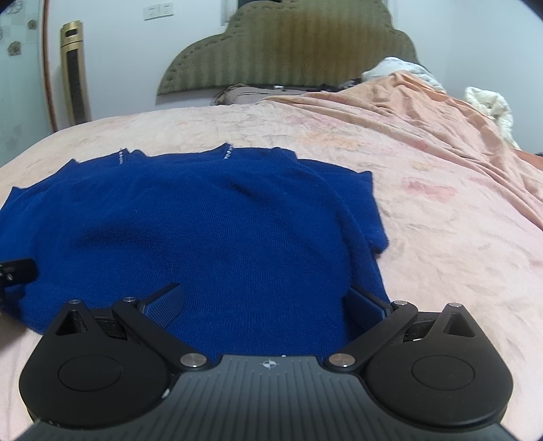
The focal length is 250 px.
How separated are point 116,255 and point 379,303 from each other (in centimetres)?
17.2

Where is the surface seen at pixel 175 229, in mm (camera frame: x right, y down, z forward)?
(-68, 2, 178)

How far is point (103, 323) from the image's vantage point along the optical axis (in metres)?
0.08

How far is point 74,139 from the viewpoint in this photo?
0.46 meters

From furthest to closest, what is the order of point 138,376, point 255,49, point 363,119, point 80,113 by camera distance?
point 255,49, point 80,113, point 363,119, point 138,376

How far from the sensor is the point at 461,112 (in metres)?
0.49

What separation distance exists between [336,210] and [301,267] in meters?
0.06

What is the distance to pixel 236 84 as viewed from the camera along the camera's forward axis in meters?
1.28

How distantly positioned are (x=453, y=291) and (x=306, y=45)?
5.096 ft

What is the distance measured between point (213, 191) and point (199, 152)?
145 mm

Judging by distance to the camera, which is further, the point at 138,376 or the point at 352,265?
the point at 352,265

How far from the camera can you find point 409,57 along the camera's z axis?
135.4cm

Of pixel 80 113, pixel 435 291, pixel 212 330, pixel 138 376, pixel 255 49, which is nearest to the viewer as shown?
pixel 138 376

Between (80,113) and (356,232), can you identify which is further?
(80,113)

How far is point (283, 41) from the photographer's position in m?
1.18

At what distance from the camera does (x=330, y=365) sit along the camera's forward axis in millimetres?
55

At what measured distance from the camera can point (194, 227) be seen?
18.1 centimetres

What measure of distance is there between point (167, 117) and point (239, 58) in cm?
94.8

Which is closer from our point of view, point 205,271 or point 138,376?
point 138,376

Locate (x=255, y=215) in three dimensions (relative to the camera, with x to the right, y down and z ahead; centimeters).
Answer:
(-1.1, -0.9, 19.8)

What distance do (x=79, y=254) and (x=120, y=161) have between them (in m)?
0.20

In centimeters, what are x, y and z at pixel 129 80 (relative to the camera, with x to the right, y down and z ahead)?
(-79.0, -83.2, 110.8)

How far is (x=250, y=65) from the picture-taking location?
123.0cm
